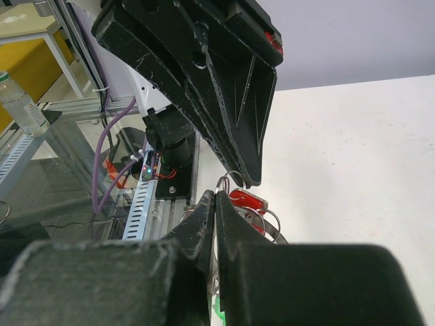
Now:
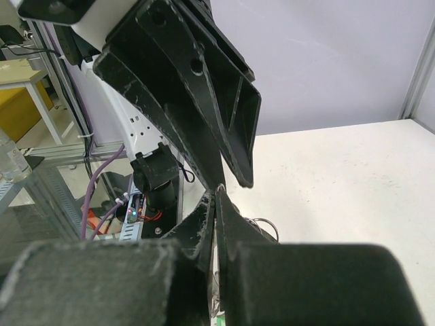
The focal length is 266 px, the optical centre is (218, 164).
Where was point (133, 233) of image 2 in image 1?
[147, 192]
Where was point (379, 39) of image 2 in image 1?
out of view
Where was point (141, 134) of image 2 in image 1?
[153, 87]
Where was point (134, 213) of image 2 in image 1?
[149, 171]
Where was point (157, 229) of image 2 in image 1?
[171, 188]
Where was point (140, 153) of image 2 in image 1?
[152, 109]
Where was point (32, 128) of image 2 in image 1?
[55, 81]
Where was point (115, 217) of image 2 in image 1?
[130, 174]
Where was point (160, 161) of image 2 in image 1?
[173, 117]
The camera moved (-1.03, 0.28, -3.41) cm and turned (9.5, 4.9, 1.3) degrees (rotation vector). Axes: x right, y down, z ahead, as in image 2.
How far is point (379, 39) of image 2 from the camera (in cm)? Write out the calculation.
Same point in image 1: out of view, so can't triangulate
Depth by eye: about 71.7 cm
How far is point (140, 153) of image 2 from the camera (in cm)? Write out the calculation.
Same point in image 1: (152, 109)
Lens distortion: small
Corrected for the turn = (152, 109) rotated by (-9.5, -4.9, -1.3) degrees = (128, 155)
Disparity in x = 128 - 140 = -12 px
Pixels from centre = 128 - 218 = -90 px
Depth = (focal length * move right - pixels from centre * move ahead) / disparity = (266 * (-1.03) - (-90) * (-3.41)) / (-12) = (-273.98 - 306.9) / (-12) = -580.88 / (-12) = 48.4 cm
